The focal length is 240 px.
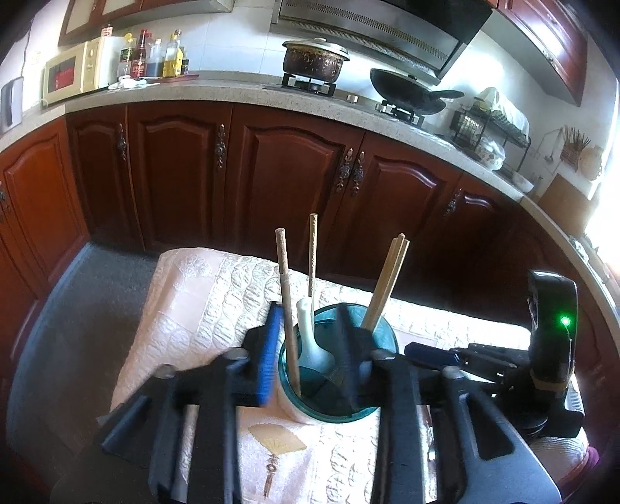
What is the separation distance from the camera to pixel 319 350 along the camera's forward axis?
24.4 centimetres

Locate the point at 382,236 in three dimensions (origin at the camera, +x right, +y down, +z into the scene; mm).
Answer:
(289, -68, 882)

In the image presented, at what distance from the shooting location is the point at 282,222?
0.849 meters

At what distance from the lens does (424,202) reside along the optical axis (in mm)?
780

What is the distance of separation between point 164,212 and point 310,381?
857 millimetres

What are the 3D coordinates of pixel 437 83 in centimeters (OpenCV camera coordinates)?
(68.4, -88.9, 87.2)

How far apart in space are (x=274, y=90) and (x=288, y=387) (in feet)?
2.329

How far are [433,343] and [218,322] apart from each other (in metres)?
0.358

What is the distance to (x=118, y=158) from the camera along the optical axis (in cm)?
62.6

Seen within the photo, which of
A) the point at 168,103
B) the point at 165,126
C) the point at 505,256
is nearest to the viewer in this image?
the point at 168,103

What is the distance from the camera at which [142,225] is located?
838 millimetres

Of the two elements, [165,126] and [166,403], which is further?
[165,126]

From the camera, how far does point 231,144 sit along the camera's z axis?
0.652m

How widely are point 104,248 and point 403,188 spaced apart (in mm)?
1450

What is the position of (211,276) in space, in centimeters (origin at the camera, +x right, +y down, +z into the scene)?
(-14.5, 3.5, 34.3)

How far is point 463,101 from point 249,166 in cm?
121.9

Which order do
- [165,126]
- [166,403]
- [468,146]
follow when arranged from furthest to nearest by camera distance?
[468,146]
[165,126]
[166,403]

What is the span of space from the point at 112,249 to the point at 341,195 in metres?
1.171

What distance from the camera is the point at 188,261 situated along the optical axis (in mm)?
352

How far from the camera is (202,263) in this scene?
1.153 feet

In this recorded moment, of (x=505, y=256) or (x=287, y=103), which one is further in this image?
(x=505, y=256)

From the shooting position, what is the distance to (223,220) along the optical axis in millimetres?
839
